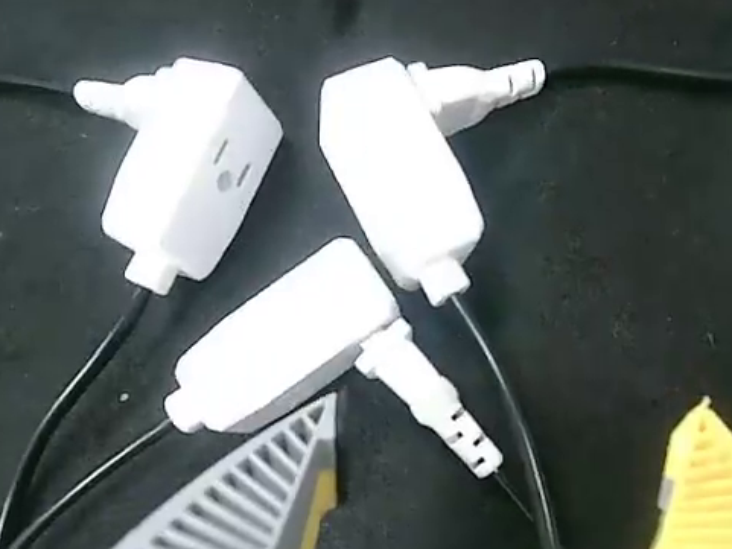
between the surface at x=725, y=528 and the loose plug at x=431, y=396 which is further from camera the loose plug at x=431, y=396
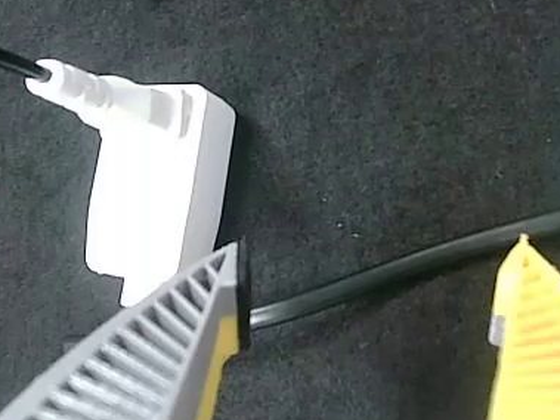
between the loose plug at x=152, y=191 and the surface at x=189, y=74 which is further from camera the surface at x=189, y=74
